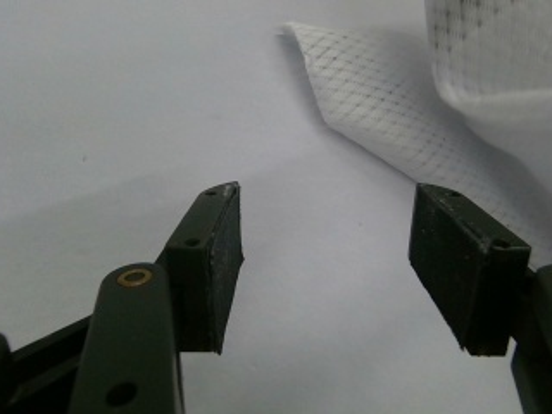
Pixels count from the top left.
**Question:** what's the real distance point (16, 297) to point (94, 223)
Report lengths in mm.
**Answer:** About 32 millimeters

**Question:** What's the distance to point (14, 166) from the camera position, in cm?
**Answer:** About 13.3 centimeters

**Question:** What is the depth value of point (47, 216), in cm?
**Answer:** About 13.0 centimeters

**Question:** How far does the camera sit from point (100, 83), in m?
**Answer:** About 0.156 meters

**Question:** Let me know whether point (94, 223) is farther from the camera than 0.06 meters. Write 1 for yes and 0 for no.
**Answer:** 1

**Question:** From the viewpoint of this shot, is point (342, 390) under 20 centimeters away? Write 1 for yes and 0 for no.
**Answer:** 1

